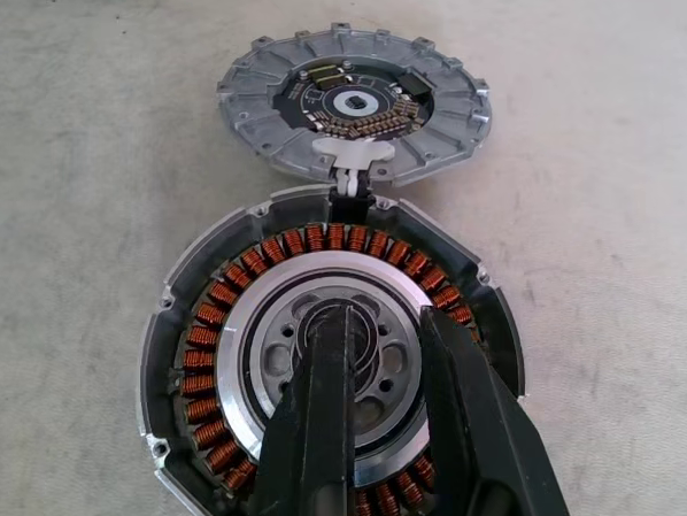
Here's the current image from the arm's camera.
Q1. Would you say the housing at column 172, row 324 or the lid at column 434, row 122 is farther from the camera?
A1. the lid

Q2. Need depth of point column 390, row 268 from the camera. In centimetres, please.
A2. about 12.1 centimetres

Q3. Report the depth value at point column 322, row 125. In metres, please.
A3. about 0.146 metres

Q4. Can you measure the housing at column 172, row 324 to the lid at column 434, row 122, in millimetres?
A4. about 100 millimetres

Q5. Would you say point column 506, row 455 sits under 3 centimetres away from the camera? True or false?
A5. false

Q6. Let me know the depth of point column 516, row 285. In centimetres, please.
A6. about 15.0 centimetres

